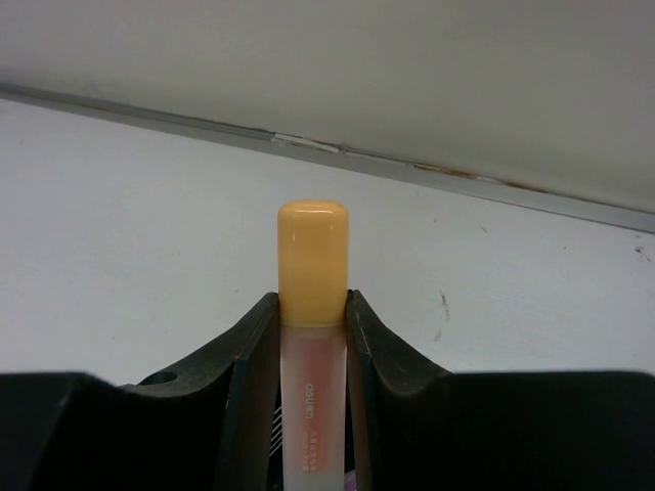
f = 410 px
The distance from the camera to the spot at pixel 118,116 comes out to 20.4 inches.
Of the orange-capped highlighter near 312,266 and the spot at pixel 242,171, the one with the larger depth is the spot at pixel 242,171.
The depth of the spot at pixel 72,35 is 17.9 inches.
